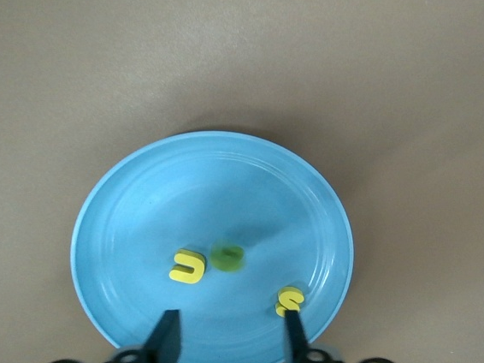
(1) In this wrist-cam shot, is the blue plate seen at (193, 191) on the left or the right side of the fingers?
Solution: left
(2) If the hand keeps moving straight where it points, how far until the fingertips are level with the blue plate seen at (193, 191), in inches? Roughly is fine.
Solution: 3 inches
